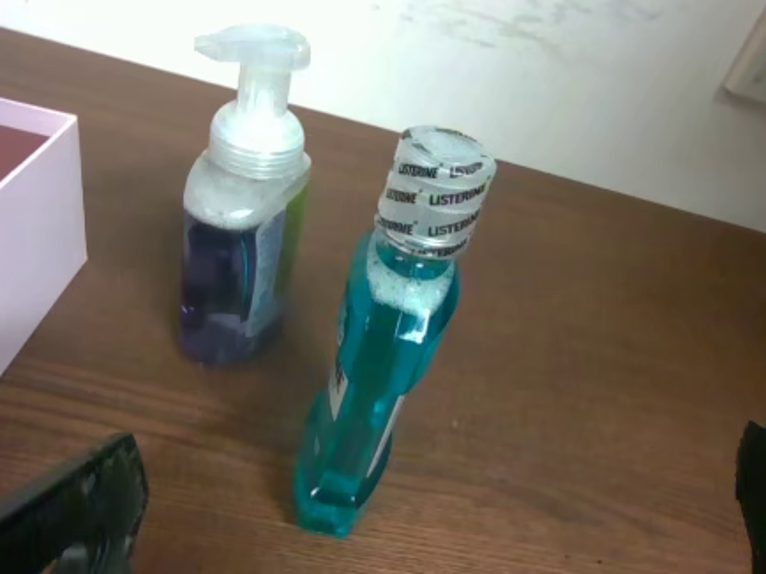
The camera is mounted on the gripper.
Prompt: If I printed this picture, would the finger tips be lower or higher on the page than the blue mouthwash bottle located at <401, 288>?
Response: lower

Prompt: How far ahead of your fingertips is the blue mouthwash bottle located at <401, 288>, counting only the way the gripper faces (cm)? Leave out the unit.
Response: 9.2

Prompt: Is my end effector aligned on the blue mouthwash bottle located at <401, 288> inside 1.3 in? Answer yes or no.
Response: yes

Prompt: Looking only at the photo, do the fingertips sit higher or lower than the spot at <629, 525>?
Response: higher

